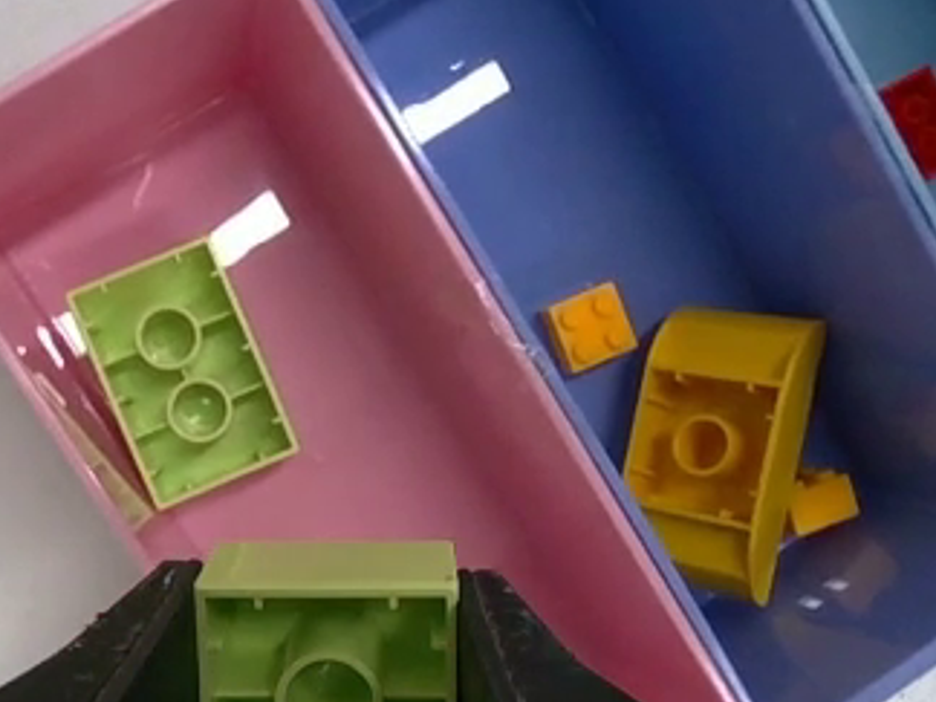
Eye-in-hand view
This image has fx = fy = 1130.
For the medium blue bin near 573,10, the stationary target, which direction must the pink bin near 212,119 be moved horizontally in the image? Right
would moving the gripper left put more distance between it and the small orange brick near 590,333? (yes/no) Yes
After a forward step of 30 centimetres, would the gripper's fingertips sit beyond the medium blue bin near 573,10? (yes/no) Yes
